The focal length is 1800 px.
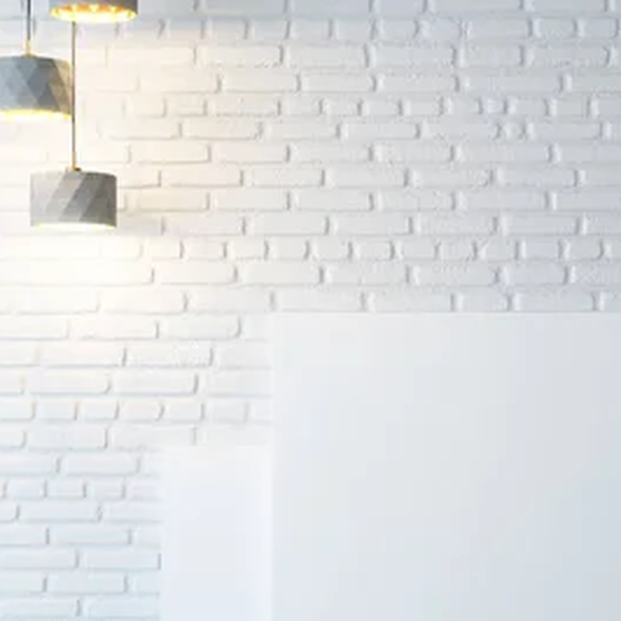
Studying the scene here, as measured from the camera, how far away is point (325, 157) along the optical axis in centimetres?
454

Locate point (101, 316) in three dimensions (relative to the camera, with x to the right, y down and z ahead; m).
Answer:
(-0.52, 0.02, 4.53)

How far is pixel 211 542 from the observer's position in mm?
4417

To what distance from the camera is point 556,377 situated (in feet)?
14.3

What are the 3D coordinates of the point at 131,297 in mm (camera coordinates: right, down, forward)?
(-447, -31, 4526)

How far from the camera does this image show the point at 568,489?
14.2 feet

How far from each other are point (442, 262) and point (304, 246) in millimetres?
347

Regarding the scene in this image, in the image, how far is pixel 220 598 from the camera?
14.4ft

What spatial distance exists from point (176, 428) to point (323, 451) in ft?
1.32

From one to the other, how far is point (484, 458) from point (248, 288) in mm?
734

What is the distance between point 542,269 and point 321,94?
71cm

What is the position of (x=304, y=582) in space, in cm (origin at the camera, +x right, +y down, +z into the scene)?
(-1, 66, 431)

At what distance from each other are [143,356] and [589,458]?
1.14m

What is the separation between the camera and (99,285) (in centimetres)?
453

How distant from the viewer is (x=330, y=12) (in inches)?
180

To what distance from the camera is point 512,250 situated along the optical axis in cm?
451

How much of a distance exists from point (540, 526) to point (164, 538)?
36.4 inches

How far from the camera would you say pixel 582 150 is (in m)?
4.53
